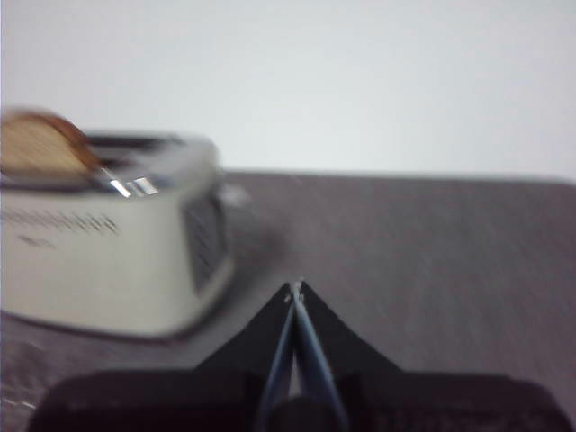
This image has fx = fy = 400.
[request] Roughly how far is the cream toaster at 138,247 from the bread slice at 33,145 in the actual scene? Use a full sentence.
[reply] Measured point to point, the cream toaster at 138,247 and the bread slice at 33,145 are 13.0 cm apart.
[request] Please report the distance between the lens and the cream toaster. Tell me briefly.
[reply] The cream toaster is at a depth of 34.7 cm.
